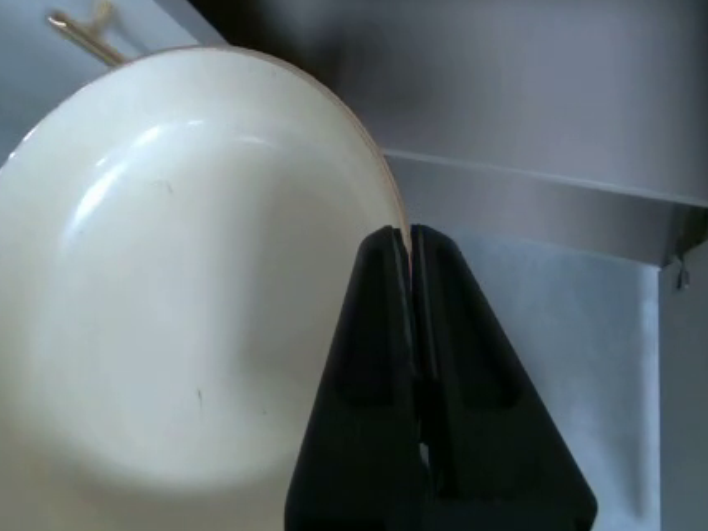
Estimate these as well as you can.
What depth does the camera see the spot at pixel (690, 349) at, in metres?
0.578 metres or so.
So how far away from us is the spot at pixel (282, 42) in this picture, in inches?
Roughly 22.6 inches from the viewpoint.
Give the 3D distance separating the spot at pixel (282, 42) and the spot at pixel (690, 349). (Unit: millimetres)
Close to 557 millimetres.
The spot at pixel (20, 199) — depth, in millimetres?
About 270 millimetres from the camera.
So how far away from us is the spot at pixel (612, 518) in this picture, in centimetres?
Somewhere near 79.2 centimetres.
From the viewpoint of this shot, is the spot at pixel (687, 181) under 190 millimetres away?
no
